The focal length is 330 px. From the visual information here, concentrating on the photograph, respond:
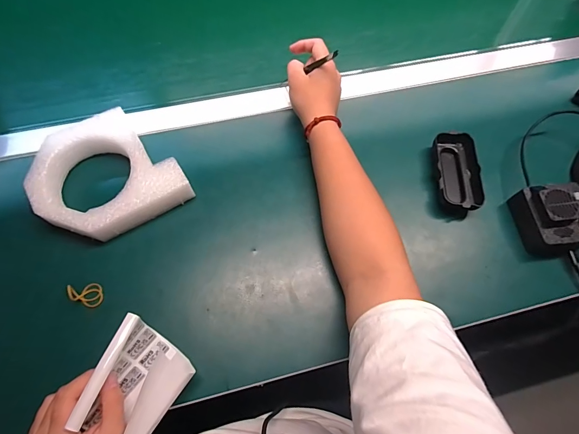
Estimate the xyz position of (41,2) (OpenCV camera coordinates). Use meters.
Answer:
(-0.443, -0.380, 0.612)

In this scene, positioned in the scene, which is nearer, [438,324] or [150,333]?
[438,324]

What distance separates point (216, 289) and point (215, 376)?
0.094 m

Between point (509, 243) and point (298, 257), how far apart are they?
268 millimetres

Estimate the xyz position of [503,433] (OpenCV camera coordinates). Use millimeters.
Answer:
(123, 125, 188)

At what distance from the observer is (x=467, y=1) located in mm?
1138

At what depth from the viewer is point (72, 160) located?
1.379ft

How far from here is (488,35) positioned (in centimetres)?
117.3

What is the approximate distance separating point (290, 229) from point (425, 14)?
3.724 feet

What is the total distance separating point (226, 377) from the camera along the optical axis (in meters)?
0.344

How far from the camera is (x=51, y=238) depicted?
401mm

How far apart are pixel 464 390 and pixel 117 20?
840 mm

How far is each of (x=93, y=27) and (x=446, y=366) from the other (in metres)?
0.794

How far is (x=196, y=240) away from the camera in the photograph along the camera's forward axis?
411mm

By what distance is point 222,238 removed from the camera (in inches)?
16.30

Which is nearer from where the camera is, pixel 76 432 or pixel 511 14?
pixel 76 432

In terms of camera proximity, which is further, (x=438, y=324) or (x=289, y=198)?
(x=289, y=198)

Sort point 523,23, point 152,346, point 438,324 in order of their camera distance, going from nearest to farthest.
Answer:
point 438,324 < point 152,346 < point 523,23

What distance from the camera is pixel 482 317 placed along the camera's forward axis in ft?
1.281

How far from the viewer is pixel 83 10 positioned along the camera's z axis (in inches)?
25.33

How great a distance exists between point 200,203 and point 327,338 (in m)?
0.227

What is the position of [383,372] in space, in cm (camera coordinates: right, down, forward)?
(7.0, 11.7, 24.4)

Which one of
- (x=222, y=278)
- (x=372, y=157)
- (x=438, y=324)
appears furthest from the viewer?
(x=372, y=157)
